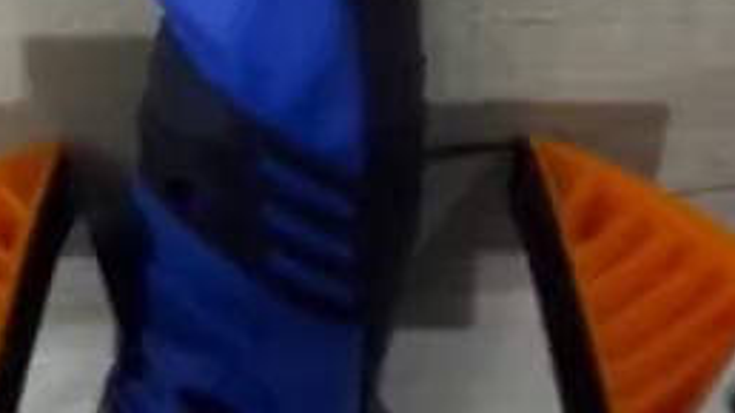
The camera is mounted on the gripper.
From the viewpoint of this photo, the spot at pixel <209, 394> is 7.6 inches away.
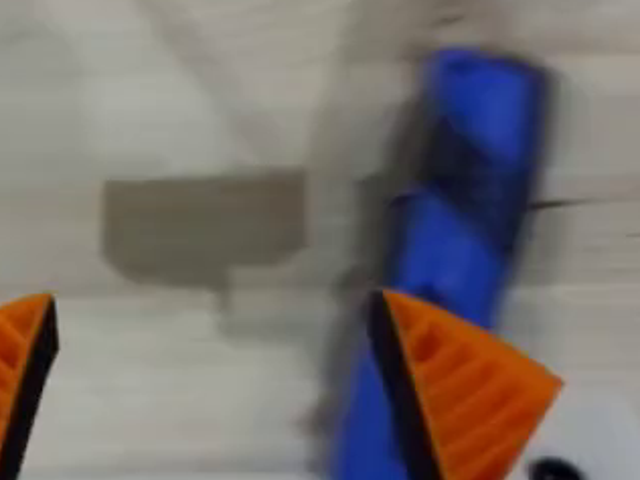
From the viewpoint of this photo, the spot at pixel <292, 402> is 13.2 inches away.
